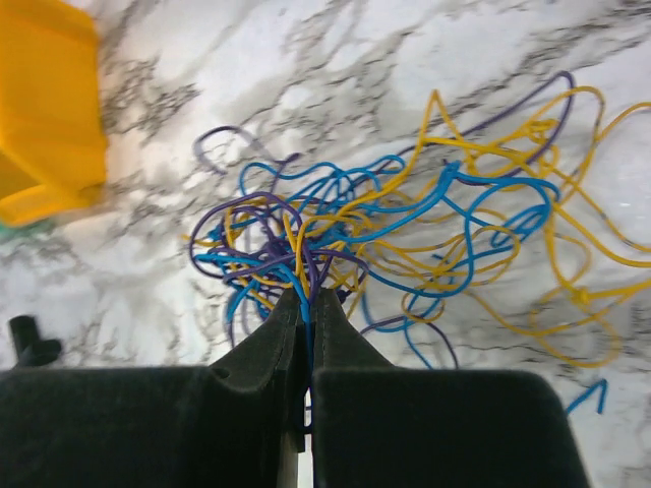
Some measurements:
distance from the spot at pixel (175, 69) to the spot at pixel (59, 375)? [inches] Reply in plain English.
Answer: About 11.9 inches.
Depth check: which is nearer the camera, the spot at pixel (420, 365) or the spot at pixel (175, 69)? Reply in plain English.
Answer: The spot at pixel (420, 365).
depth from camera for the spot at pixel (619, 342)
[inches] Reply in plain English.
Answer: Approximately 6.2 inches.
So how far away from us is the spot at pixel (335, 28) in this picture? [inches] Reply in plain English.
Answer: Maybe 8.6 inches.
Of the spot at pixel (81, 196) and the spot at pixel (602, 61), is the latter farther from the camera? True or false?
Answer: false
